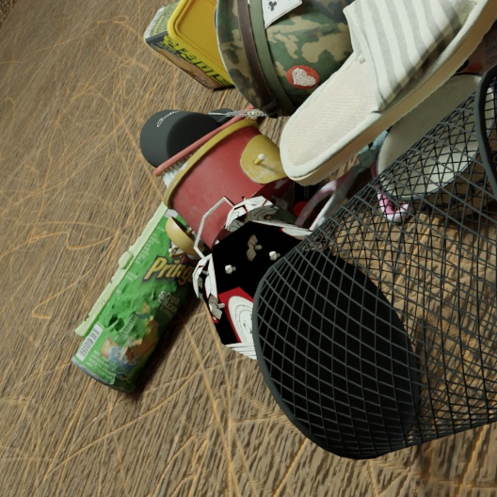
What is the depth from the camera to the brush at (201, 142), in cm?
100.8
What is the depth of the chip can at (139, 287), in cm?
90.5
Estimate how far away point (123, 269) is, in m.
0.961
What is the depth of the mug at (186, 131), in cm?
107.0
